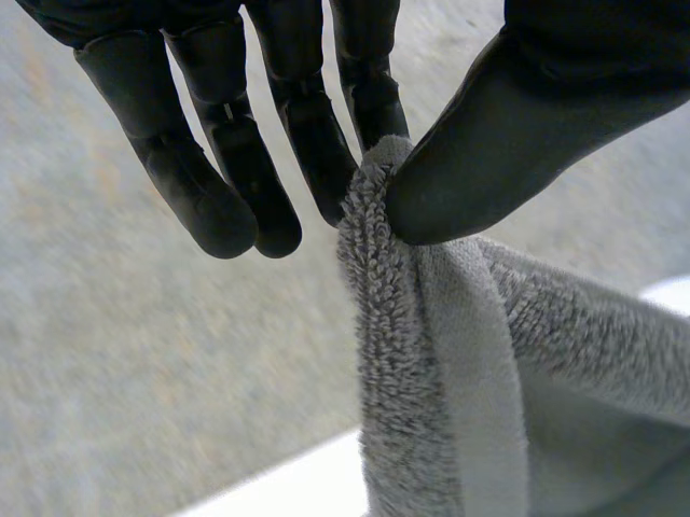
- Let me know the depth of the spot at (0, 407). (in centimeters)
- About 48.7 centimeters
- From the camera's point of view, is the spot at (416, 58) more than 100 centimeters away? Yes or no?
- No
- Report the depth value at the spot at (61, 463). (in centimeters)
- About 49.8 centimeters
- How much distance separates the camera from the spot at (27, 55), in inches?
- About 21.4 inches
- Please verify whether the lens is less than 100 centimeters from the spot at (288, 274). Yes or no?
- Yes
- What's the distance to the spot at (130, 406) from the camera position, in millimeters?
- About 528 millimeters
